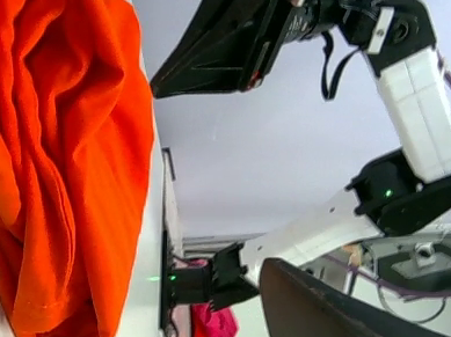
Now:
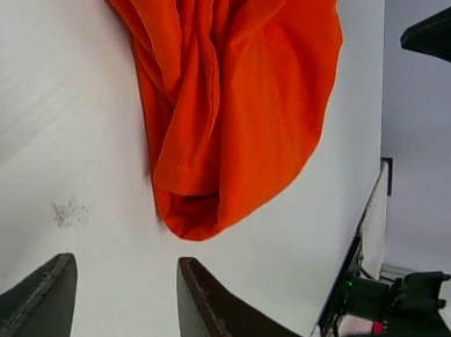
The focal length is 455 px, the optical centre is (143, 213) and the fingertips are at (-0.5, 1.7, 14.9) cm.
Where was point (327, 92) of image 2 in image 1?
[149, 146]
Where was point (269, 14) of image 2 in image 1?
[107, 111]
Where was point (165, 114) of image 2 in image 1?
[10, 250]
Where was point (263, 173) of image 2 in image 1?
[127, 266]
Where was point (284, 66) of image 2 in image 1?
[105, 136]
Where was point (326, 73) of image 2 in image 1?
[145, 130]
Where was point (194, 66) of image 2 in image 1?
[35, 190]
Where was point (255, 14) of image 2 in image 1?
[91, 114]
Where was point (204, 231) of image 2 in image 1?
out of view
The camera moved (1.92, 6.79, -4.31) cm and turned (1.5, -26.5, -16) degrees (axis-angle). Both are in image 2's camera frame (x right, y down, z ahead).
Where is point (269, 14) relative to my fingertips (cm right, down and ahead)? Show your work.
In image 1: (107, 111)
Lens distortion: small
Without the rotation = (107, 111) rotated by (-1.5, 26.5, 16) degrees = (355, 140)
Disparity in y = 140 - 14 = 126 px
Pixels from centre = 140 - 213 = -73 px
Depth = (focal length * move down - pixels from centre * move ahead) / disparity = (455 * 6.79 - (-73) * (-4.31)) / 126 = (3089.45 - 314.63) / 126 = 2774.82 / 126 = 22.0 cm
Right of the camera ≈ 6.2 cm
Down from the camera ≈ -9.8 cm
From the fingertips = (right, down, depth) - fingertips = (6.2, -9.8, 22.0) - (-0.5, 1.7, 14.9) = (6.7, -11.5, 7.1) cm
Would the fingertips close on that exact spot? no
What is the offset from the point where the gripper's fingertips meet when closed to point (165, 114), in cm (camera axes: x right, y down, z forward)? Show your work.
In image 1: (10, 250)
Lens distortion: small
Without the rotation = (10, 250) rotated by (-1.5, 26.5, 16) degrees = (216, 253)
Disparity in y = 253 - 114 = 139 px
Pixels from centre = 253 - 213 = 40 px
Depth = (focal length * move down - pixels from centre * move ahead) / disparity = (455 * 6.79 - 40 * (-4.31)) / 139 = (3089.45 - (-172.4)) / 139 = 3261.85 / 139 = 23.5 cm
Right of the camera = (x - centre x) * depth / focal length = (165 - 143) * 23.5 / 455 = 1.1 cm
Down from the camera = (y - centre y) * depth / focal length = (114 - 213) * 23.5 / 455 = -5.1 cm
From the fingertips = (right, down, depth) - fingertips = (1.1, -5.1, 23.5) - (-0.5, 1.7, 14.9) = (1.6, -6.8, 8.6) cm
Would the fingertips close on that exact spot? no
